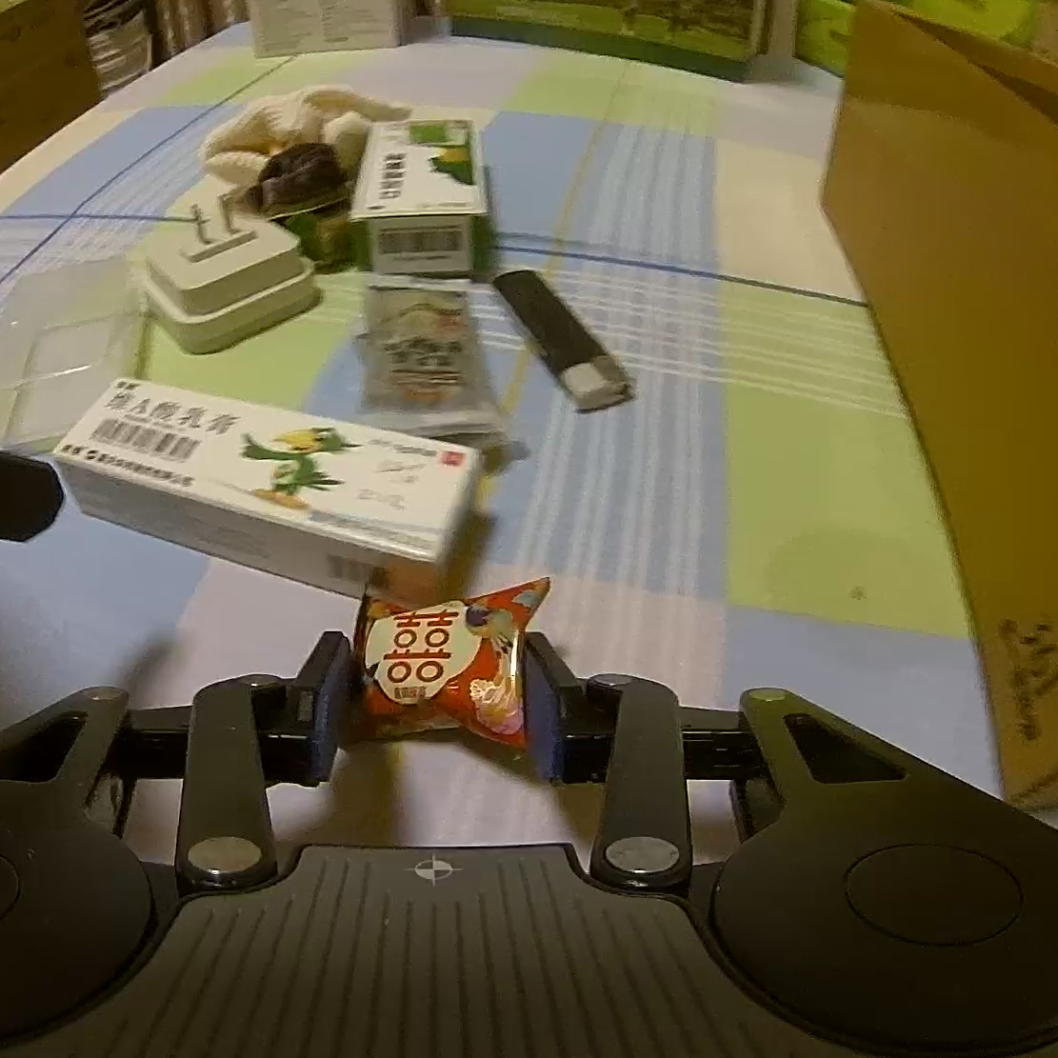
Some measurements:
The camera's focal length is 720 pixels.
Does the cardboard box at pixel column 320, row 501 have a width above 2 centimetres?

Yes

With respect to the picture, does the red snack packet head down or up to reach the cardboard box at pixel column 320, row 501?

Up

